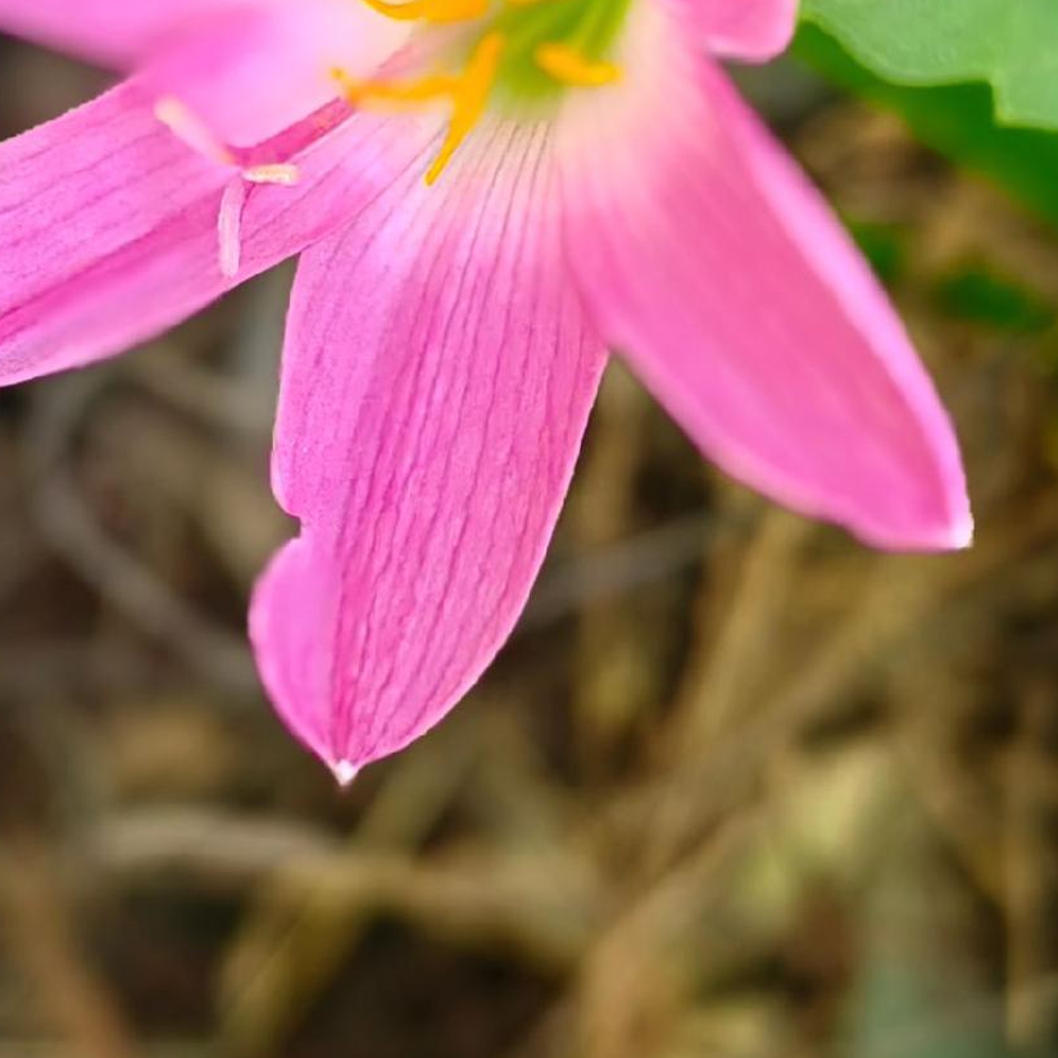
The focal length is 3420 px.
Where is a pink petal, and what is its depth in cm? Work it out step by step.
Location: (425, 445)
Endpoints: (339, 773), (503, 125)
Size in pixels = √((503 - 339)² + (773 - 125)²) = 668 px
Physical size ≈ 3.1 cm
Depth = focal length × physical size / size in pixels = 3420 × 3.1 / 668 = 15.9 cm
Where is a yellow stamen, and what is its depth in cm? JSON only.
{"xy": [468, 100], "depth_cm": 15.5}
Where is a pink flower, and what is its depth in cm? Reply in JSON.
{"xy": [367, 128], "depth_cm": 16.1}
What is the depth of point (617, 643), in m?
0.29
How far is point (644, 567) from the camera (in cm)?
28.9
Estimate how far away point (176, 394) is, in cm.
32.3
